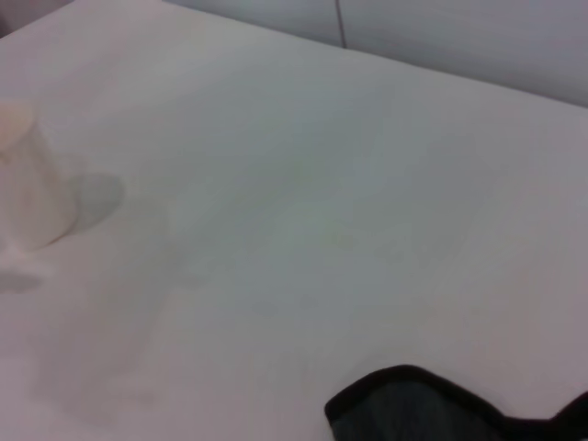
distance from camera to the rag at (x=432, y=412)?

It's roughly 239 mm from the lens.

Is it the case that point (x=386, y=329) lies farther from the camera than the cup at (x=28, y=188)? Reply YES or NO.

NO

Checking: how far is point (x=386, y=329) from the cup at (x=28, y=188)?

Estimated: 238 mm.

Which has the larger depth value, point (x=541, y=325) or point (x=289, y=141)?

My answer is point (x=289, y=141).

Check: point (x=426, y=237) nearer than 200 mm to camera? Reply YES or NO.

NO

